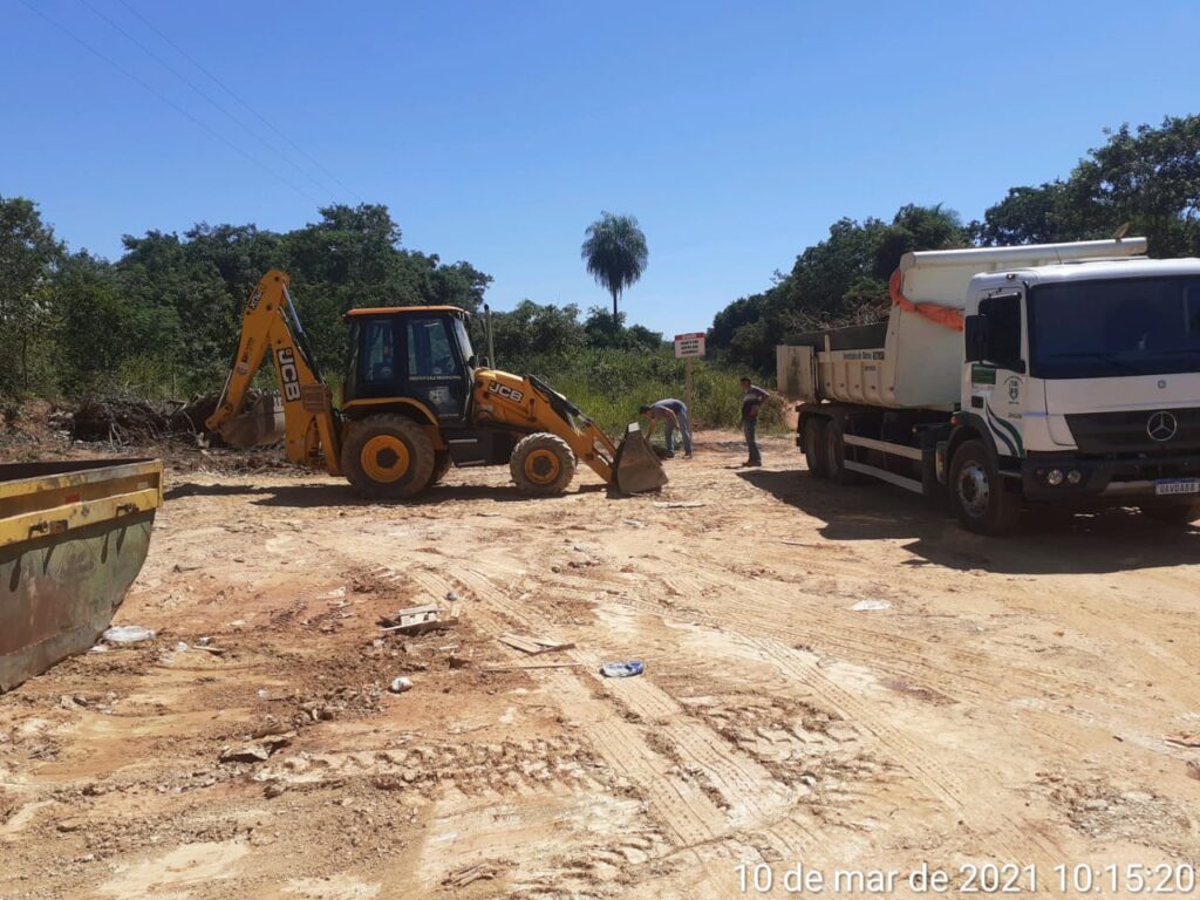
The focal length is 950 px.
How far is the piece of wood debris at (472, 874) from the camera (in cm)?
331.8
